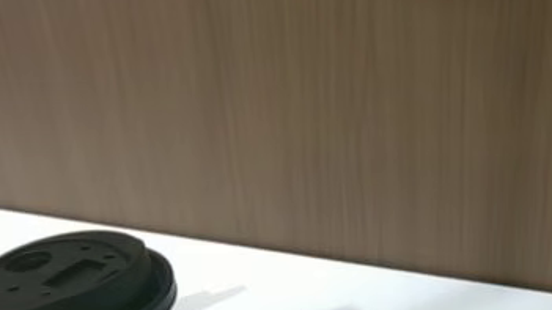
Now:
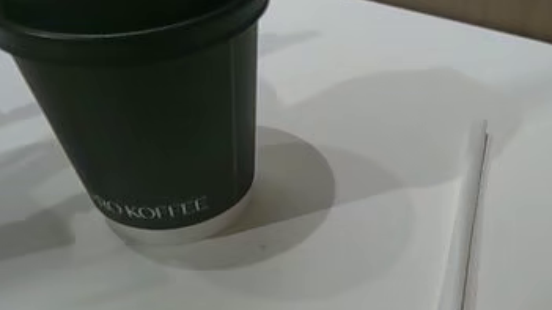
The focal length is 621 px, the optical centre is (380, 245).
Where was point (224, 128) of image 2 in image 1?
out of view
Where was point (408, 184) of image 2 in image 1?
out of view
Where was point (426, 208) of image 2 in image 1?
out of view
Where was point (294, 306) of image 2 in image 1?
out of view
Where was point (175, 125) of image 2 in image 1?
out of view
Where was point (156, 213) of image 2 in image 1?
out of view
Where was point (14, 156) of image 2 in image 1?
out of view
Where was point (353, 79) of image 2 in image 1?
out of view
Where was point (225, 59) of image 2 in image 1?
out of view
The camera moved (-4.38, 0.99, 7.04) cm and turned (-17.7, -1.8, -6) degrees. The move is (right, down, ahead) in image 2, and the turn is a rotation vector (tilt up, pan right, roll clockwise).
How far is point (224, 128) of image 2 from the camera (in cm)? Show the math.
Same point in image 1: out of view, so can't triangulate
Depth ≈ 21.3 cm
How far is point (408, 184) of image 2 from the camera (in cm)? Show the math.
Same point in image 1: out of view, so can't triangulate
Depth ≈ 27.9 cm
